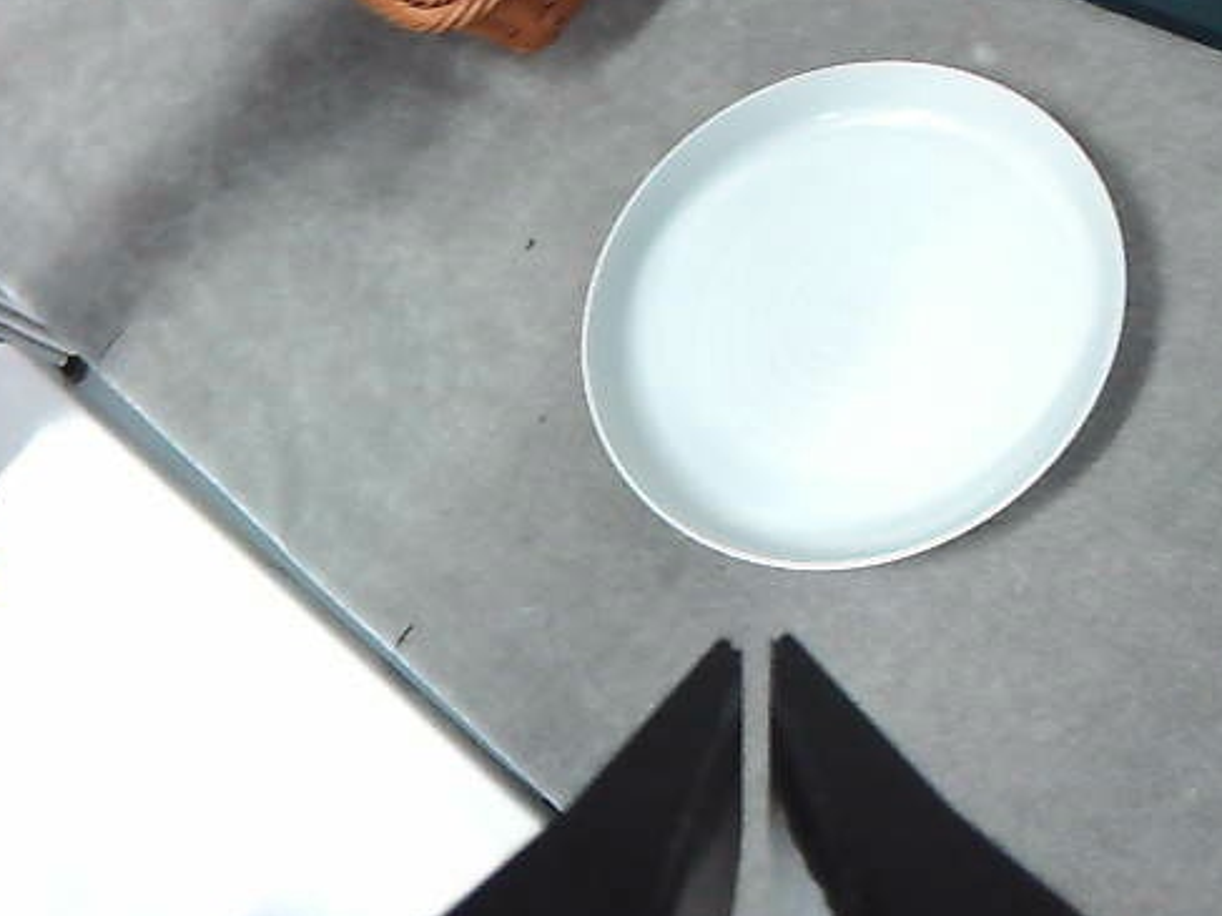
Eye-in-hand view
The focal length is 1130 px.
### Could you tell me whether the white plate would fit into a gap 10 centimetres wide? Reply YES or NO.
NO

